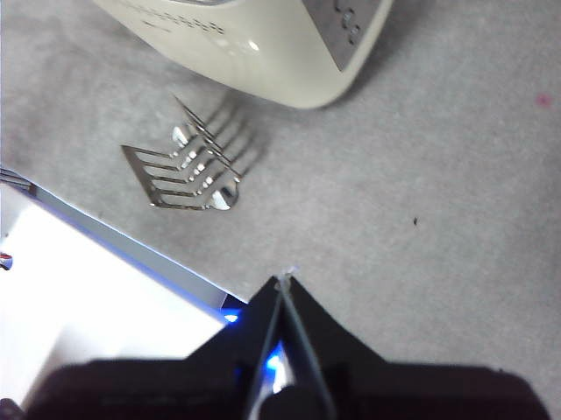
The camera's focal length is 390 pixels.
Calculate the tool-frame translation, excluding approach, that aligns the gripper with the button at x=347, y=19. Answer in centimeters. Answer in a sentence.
The in-plane displacement from the gripper axis to the button at x=347, y=19 amounts to 4.4 cm right and 9.6 cm up.

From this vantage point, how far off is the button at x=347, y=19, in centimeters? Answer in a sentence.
The button at x=347, y=19 has a depth from the camera of 28.7 cm.

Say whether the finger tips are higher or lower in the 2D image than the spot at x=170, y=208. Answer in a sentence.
In the 2D image, the finger tips appear lower than the spot at x=170, y=208.

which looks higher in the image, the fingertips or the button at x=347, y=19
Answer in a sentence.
In the image, the button at x=347, y=19 appears higher than the fingertips.

